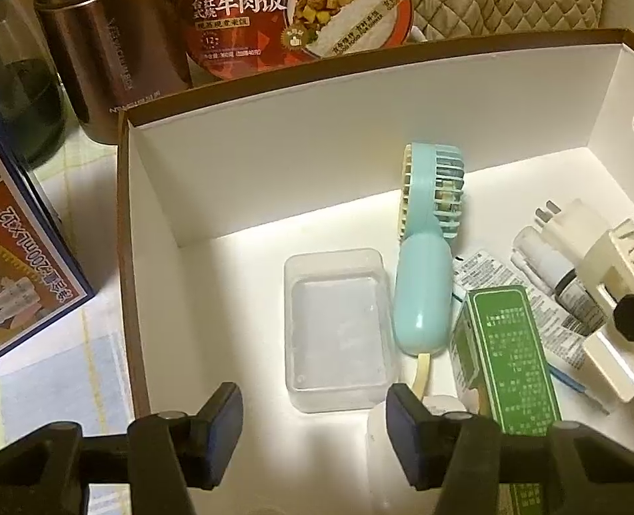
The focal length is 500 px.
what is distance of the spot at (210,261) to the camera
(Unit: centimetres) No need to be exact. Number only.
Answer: 32
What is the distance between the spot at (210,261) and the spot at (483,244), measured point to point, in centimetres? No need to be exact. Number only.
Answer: 18
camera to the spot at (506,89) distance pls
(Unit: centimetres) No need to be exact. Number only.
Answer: 29
